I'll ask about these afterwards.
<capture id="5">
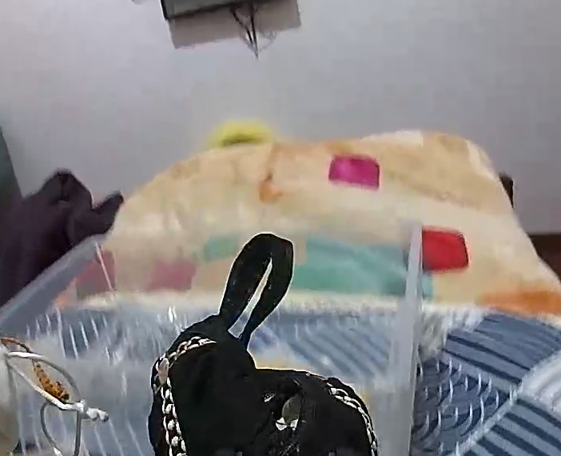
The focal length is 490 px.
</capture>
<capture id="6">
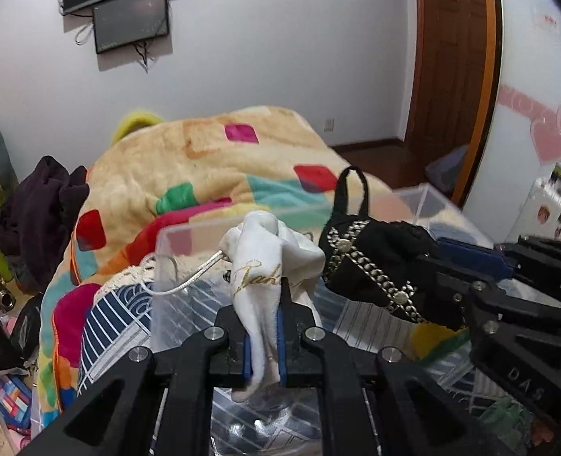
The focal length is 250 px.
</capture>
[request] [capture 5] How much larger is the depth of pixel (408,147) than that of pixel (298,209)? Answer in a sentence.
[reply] It's 14.5 cm deeper.
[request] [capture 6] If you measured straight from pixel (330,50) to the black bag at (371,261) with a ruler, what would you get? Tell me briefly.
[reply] Estimated: 171.4 cm.
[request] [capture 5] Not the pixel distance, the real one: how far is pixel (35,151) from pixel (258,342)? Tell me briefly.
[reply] ~171.5 cm
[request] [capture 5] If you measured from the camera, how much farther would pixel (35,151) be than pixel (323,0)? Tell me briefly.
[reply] About 28.0 cm.
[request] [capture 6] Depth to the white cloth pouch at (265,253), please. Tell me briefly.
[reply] Approximately 9.3 cm.
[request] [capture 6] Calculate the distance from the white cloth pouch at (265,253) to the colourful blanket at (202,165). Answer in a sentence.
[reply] I'd say 49.1 cm.
